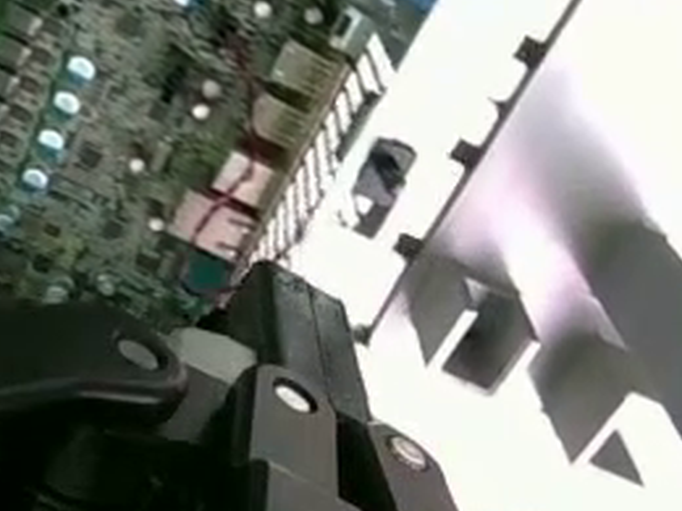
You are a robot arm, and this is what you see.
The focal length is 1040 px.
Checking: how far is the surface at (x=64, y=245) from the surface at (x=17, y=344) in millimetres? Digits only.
269
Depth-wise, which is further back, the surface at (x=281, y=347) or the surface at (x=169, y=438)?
surface at (x=281, y=347)
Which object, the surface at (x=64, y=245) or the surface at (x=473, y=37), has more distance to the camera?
surface at (x=64, y=245)
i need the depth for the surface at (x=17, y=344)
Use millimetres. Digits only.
104
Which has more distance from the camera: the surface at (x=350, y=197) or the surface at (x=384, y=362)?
surface at (x=384, y=362)
